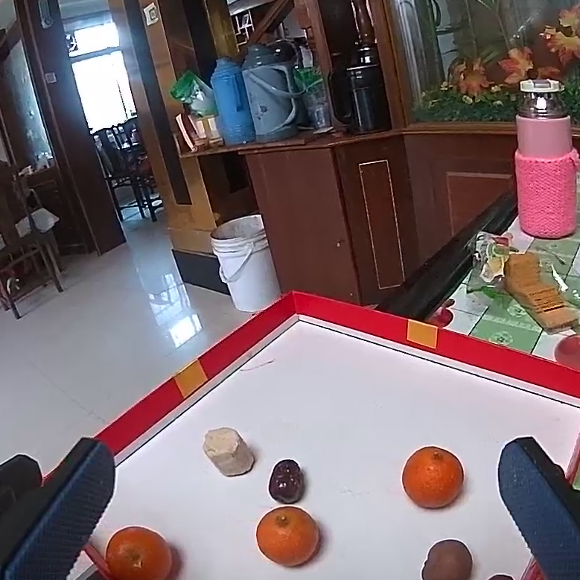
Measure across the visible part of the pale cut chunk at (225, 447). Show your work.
Actual size ≈ 3.3 cm
Edge pixels: (210, 430), (246, 472)
Apparent size = sqrt((246 - 210)^2 + (472 - 430)^2) = 55 px
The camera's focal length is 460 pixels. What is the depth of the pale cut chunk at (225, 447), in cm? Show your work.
Distance from the camera = focal length * actual size / apparent size = 460 * 3.3 / 55 = 27.6 cm
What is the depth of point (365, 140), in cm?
141.3
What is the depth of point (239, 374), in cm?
35.5
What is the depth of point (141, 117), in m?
2.065
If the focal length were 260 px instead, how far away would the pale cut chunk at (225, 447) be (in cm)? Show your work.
Distance from the camera = focal length * actual size / apparent size = 260 * 3.3 / 55 = 15.6 cm
